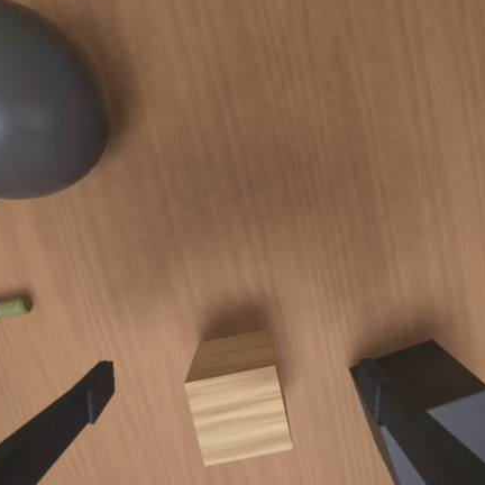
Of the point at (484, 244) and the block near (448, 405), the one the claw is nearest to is the block near (448, 405).
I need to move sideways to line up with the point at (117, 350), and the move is 0.06 metres left.
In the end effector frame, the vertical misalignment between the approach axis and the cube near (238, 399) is 0.01 metres down.
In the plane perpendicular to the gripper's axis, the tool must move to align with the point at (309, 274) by 0.03 metres right and 0.03 metres up.
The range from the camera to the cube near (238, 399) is 0.14 metres.
